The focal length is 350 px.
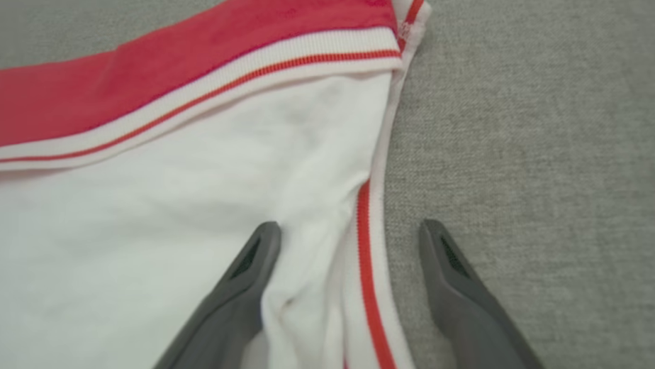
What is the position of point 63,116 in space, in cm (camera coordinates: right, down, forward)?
(-10.2, -2.6, 13.8)

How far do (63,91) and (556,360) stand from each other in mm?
195

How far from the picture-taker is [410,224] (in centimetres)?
9.7

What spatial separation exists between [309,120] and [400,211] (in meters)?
0.039

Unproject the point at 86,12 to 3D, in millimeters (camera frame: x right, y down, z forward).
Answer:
(-149, -106, 223)

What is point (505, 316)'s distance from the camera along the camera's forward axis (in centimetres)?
7.2

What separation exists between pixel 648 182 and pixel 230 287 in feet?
0.366

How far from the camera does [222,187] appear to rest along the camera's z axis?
0.106m

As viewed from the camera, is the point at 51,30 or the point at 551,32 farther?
the point at 51,30

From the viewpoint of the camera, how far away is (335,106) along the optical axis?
0.356ft

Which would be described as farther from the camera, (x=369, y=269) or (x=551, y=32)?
(x=551, y=32)

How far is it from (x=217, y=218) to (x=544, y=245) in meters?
0.090

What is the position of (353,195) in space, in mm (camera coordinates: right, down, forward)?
(7, 3, 101)

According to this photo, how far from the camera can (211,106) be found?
114 mm

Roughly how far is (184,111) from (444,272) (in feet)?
0.309

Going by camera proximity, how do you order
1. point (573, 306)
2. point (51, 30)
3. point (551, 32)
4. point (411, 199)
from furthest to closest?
point (51, 30) > point (551, 32) > point (411, 199) > point (573, 306)

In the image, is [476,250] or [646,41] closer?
[476,250]

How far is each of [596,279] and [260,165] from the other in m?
0.094

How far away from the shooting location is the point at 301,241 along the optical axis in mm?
96

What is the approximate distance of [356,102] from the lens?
10.8cm

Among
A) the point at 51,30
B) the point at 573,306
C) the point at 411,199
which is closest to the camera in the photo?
the point at 573,306

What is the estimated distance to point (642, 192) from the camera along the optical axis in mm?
87

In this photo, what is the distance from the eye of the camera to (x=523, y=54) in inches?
4.80
